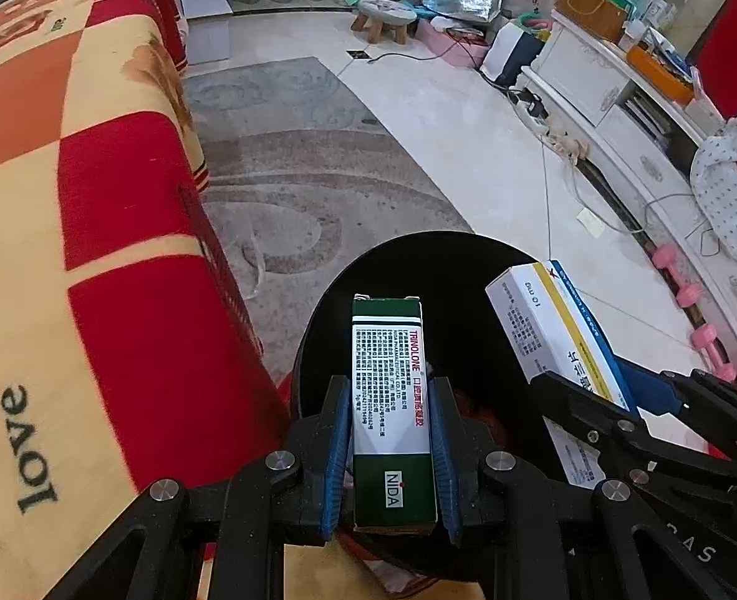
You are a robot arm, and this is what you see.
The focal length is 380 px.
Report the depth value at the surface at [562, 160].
Around 125.1 centimetres.
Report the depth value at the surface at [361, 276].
Around 20.5 centimetres.
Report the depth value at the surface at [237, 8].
Around 140.2 centimetres.
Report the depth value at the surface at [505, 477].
Around 7.0 centimetres.
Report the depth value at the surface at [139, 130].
Around 20.3 centimetres.
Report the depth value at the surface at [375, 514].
Around 9.5 centimetres.
